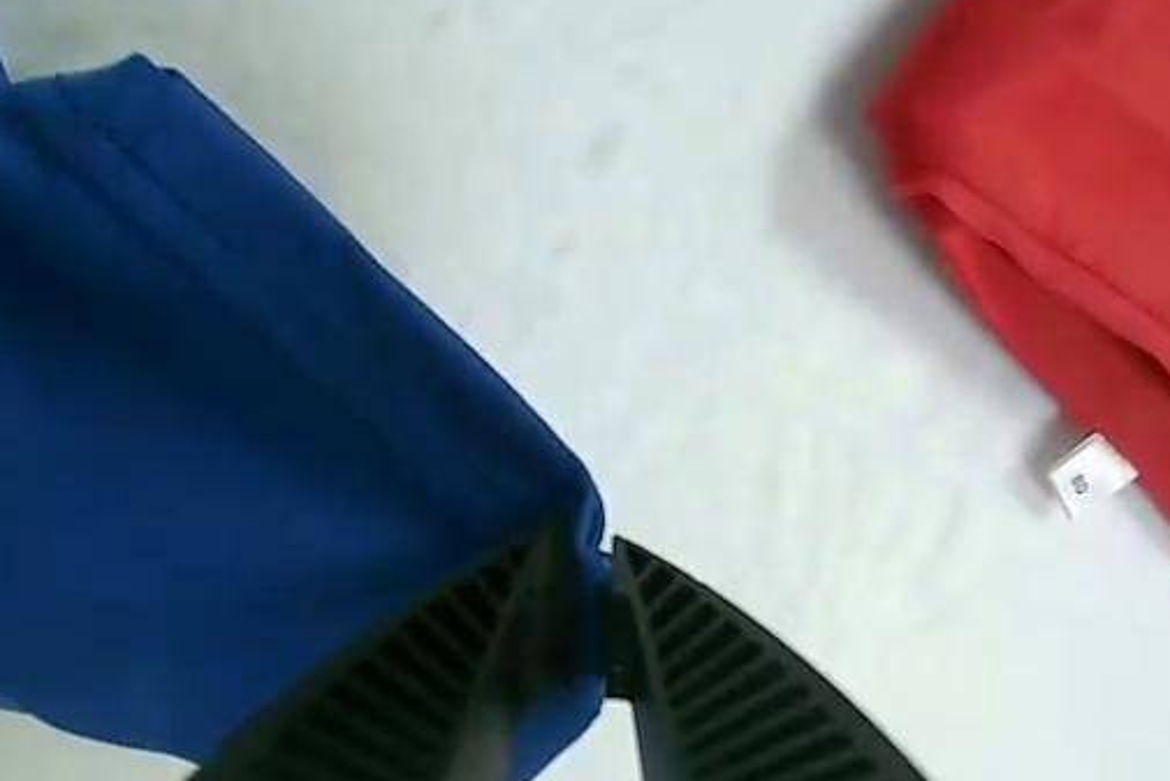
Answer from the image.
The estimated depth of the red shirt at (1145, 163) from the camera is 199 millimeters.
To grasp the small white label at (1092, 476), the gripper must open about 15 millimeters.
